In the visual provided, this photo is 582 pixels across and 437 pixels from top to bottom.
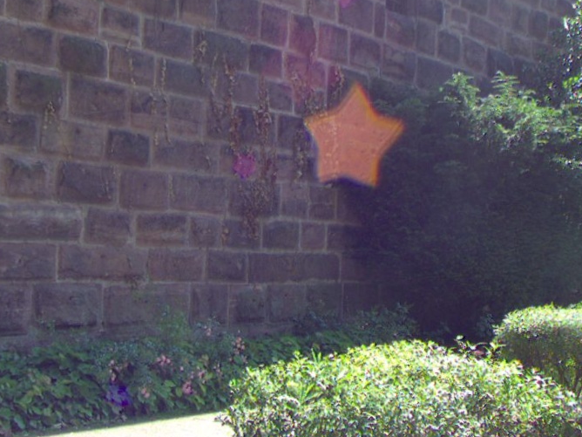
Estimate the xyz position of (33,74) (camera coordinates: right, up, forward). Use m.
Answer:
(-2.42, 1.30, 7.98)

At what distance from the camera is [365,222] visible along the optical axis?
11705 mm

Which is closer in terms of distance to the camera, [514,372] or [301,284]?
[514,372]

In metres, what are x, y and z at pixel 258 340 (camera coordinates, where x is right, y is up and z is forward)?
(-0.40, -1.37, 10.08)

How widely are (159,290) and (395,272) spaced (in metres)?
4.13

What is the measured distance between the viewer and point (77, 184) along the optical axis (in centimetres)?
828

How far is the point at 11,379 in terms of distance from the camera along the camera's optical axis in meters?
6.75

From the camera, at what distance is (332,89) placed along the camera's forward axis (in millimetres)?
11283

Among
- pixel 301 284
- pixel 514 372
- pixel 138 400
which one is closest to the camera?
pixel 514 372

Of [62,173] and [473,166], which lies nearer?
[62,173]

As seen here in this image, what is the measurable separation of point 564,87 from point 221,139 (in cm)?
640

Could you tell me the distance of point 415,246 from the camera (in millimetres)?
11200

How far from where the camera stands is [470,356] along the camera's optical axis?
415cm

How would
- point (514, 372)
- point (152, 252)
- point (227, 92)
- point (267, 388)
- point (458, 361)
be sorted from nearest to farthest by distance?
point (458, 361)
point (514, 372)
point (267, 388)
point (152, 252)
point (227, 92)

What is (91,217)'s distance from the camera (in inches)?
334

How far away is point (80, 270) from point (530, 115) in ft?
18.8

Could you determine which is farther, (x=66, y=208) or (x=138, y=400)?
(x=66, y=208)

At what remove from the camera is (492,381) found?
14.4 ft

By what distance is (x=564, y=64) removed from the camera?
1377 centimetres

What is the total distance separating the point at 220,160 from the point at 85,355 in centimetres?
347

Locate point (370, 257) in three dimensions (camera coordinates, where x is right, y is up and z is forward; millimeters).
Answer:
(1016, -504, 11595)

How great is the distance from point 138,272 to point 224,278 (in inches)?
50.2

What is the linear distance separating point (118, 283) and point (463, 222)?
480 cm
